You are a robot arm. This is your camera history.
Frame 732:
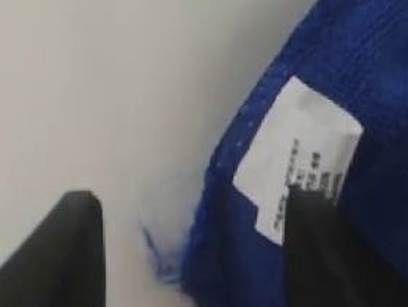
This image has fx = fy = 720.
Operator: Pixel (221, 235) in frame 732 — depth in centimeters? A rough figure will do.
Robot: about 16 cm
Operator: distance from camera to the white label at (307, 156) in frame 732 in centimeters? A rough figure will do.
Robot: about 15 cm
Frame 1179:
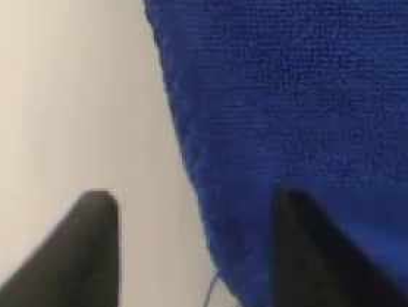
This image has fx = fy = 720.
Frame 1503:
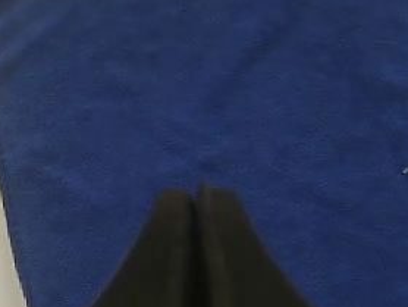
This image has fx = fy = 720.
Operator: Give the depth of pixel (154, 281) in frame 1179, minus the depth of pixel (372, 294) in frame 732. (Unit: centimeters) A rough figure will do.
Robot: 7 cm
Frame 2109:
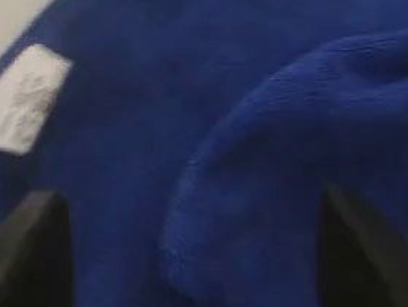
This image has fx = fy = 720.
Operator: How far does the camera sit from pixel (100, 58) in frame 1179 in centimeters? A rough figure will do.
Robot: about 15 cm
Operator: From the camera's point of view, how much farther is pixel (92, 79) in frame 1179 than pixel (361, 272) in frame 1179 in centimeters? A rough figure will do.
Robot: about 6 cm
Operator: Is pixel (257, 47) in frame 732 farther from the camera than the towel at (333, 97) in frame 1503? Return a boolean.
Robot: false
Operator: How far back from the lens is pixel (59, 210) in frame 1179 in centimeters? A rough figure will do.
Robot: about 16 cm
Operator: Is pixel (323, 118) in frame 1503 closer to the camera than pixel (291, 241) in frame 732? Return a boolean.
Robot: false
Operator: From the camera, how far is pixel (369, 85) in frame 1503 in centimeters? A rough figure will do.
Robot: about 39 cm
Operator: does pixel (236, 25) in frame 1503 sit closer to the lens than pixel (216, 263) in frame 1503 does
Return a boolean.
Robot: false
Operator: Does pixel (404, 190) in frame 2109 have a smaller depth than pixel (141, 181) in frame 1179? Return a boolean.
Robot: false
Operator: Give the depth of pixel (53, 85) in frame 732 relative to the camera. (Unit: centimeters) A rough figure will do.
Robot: about 15 cm
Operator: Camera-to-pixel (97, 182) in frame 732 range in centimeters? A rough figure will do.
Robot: about 15 cm
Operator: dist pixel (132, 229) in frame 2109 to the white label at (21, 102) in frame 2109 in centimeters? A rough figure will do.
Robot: about 5 cm
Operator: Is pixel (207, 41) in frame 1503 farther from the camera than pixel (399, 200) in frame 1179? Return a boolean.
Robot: true
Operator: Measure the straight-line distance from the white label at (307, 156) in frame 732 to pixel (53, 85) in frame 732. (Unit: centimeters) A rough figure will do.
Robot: about 5 cm
